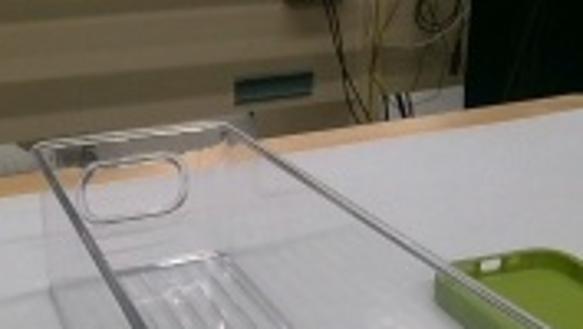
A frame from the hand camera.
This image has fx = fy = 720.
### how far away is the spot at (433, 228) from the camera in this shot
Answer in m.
0.433 metres

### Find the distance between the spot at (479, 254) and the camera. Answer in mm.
404 millimetres

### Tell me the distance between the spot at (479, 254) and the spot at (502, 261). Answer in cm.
3.1 centimetres

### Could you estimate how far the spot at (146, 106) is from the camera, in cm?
158.7 centimetres

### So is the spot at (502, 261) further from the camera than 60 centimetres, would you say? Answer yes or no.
No

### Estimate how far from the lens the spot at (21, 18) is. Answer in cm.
137.3 centimetres

